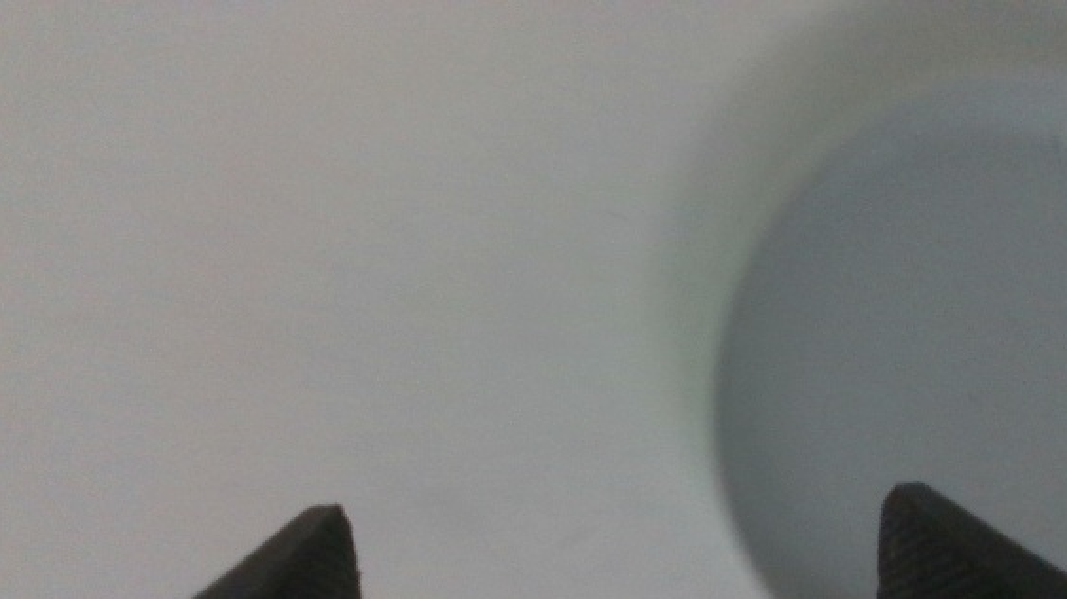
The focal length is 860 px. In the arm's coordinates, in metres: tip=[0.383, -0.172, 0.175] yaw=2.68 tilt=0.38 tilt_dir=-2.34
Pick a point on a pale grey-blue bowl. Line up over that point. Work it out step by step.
Pale grey-blue bowl: pixel (978, 361)
Spot straight below the gripper: (567, 438)
Offset right in the picture ≈ 0.123 m
Offset up in the picture ≈ 0.016 m
Picture right, in the arm's axes = (cos(yaw), sin(yaw)) = (cos(2.68), sin(2.68)) = (-0.895, 0.445)
Picture up, in the arm's axes = (-sin(yaw), cos(yaw)) = (-0.445, -0.895)
Move = offset right × picture right + offset up × picture up = 0.123 × (-0.895, 0.445) + 0.016 × (-0.445, -0.895) = (-0.117, 0.040) m
Goal = tip + move = (0.383, -0.172) + (-0.117, 0.040) = (0.266, -0.132) m
Distance to move = √((-0.117)² + 0.040²) = 0.124 m
Lined up before moving (within 0.02 m)? 0.124 ≥ 0.02, so no
